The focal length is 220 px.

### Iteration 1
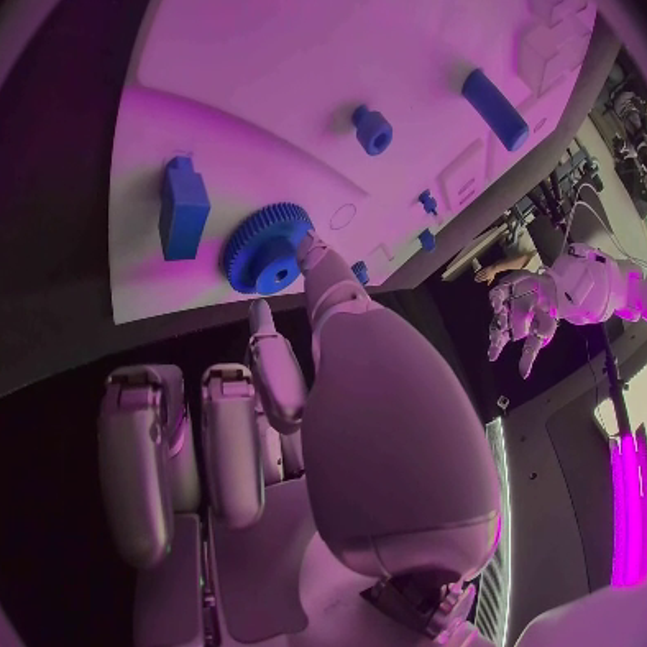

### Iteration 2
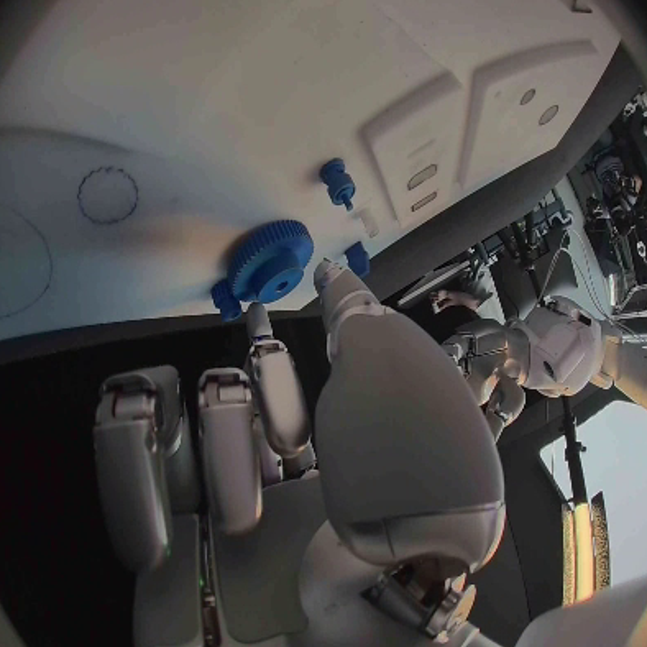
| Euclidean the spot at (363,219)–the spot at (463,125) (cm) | 8.9 |
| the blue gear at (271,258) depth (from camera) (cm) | 13.6 |
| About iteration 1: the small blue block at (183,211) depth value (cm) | 6.0 |
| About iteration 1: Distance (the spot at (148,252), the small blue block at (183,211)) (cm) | 5.1 |
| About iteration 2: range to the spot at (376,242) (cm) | 23.0 |
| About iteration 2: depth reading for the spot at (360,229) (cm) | 18.7 |
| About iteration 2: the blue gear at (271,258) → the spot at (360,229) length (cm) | 8.8 |
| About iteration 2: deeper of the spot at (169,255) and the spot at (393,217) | spot at (393,217) |
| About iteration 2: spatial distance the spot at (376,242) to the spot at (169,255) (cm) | 19.4 |
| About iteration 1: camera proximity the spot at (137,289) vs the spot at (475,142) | spot at (137,289) |
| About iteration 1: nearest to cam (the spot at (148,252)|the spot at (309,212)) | spot at (148,252) |
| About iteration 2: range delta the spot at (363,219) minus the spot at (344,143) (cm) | 6.7 |
